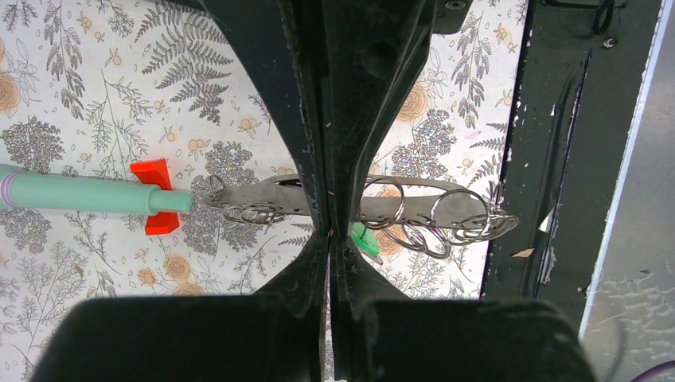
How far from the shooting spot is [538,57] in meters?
0.335

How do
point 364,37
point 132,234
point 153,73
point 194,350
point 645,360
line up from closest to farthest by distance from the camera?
point 194,350 < point 364,37 < point 153,73 < point 132,234 < point 645,360

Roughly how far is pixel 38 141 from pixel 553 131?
538mm

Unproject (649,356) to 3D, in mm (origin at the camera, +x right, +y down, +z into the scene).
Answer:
(376, 196, 411)

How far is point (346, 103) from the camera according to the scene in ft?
0.280

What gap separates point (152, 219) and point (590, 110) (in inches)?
18.30

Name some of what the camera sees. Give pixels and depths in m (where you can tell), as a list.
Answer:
- green-headed key (366,239)
- keyring (263,197)
- teal stick (80,193): 0.333 m

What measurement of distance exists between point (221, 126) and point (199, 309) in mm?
346

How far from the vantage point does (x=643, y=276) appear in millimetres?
386

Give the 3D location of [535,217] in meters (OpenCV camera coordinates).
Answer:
(0.215, 0.025, 0.372)

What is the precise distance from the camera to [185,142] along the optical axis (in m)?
0.355

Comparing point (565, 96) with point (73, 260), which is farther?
point (73, 260)

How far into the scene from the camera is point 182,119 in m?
0.350

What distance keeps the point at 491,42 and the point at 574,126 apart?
0.403 ft

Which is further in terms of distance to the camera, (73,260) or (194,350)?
(73,260)

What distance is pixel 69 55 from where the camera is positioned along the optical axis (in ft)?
1.102

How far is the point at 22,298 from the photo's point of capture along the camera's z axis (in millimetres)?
396

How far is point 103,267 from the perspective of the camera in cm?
38.8
